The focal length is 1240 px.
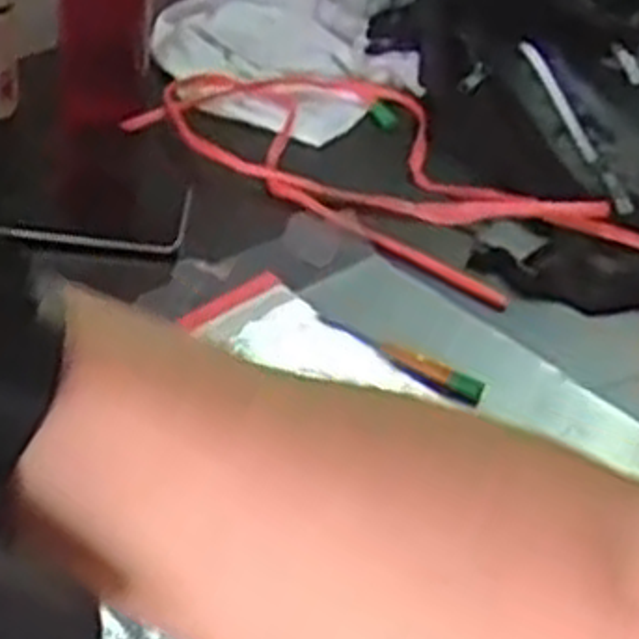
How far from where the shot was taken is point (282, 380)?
11.53 inches

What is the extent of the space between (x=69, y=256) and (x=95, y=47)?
196 millimetres

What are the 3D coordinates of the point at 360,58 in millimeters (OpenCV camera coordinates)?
(32, -201, 948)

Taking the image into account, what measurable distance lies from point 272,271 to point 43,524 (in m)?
0.47

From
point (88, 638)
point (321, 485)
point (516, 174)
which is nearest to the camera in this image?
point (88, 638)

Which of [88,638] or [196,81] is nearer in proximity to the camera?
[88,638]

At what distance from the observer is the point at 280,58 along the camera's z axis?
3.181ft

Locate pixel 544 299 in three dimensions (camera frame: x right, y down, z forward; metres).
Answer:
(0.131, -0.012, 0.737)

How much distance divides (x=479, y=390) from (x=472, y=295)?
94 mm

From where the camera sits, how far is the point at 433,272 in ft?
2.46

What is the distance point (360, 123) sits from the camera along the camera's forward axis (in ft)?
2.90

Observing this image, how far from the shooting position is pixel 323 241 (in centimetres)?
75.6

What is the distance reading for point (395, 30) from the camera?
0.98 m

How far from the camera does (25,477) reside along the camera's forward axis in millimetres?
240

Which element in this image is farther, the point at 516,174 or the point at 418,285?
the point at 516,174

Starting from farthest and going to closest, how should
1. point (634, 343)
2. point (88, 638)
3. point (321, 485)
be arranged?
point (634, 343), point (321, 485), point (88, 638)

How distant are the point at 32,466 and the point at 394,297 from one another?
1.630ft

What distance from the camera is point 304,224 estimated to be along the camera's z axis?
2.518 ft

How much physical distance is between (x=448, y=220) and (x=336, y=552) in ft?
1.82

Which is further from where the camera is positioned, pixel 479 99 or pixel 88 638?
pixel 479 99

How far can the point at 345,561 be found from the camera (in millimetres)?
263

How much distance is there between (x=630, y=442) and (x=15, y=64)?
462mm

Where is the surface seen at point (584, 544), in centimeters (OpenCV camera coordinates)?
(5.7, 4.9, 27.5)
